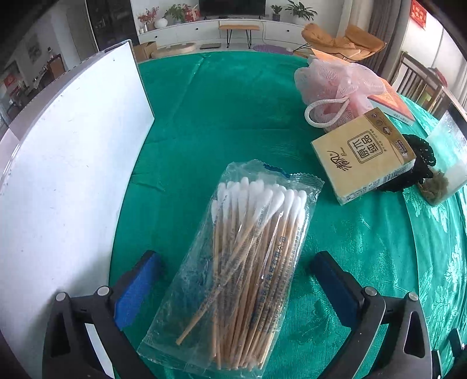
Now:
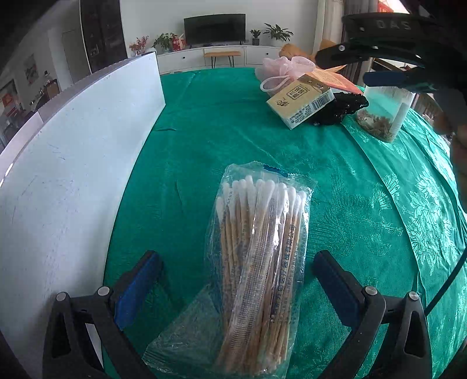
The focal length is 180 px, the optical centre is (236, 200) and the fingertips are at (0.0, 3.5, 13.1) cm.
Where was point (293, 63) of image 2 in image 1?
[360, 81]
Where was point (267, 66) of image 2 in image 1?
[318, 77]
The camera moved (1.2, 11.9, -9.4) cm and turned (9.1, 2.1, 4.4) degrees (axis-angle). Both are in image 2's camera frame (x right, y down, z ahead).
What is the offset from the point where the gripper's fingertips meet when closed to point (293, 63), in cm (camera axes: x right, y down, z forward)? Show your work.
Same point in image 1: (360, 81)
Lens distortion: too large to triangulate
Estimated depth ~ 19.8 cm
Right of the camera ~ 8.4 cm
Down from the camera ~ -20.2 cm
From the fingertips = (right, down, depth) - fingertips = (8.4, -20.2, 19.8) - (0.0, 3.5, 13.1) = (8.4, -23.7, 6.7) cm
Between the fingers? no
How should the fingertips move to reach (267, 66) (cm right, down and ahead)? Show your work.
Same point in image 1: (318, 77)
Lens distortion: too large to triangulate
Estimated depth ~ 20.5 cm
Right of the camera ~ 4.5 cm
Down from the camera ~ -19.5 cm
From the fingertips = (right, down, depth) - fingertips = (4.5, -19.5, 20.5) - (0.0, 3.5, 13.1) = (4.5, -23.0, 7.4) cm
Between the fingers? no
